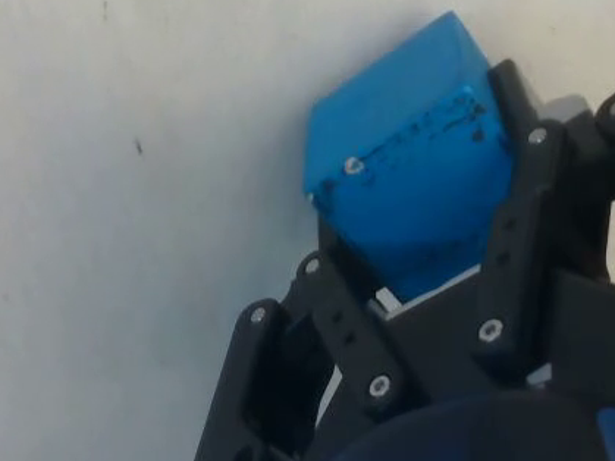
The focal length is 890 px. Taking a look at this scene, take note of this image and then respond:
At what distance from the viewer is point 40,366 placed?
34.1 cm

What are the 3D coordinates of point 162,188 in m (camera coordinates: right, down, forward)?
(-0.049, -0.014, 0.301)

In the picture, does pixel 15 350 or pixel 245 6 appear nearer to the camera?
pixel 245 6

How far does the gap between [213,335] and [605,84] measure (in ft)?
0.534

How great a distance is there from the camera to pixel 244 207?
30.5 centimetres

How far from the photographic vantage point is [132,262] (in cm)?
31.6

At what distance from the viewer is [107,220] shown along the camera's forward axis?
307 mm

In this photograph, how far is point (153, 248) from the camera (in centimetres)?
31.4

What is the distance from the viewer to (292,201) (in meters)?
0.304

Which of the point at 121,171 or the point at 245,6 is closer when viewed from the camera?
the point at 245,6

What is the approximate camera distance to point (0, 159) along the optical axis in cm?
29.5

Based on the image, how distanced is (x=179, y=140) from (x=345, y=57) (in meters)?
0.060

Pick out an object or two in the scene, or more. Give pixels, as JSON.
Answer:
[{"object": "blue cube", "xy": [405, 179]}]

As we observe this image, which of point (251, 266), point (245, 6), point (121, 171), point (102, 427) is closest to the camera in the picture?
point (245, 6)

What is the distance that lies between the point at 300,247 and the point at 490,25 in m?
0.098

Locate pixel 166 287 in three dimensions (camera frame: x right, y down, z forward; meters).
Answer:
(-0.051, 0.020, 0.322)

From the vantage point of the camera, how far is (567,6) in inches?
10.64

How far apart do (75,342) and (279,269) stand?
83 millimetres
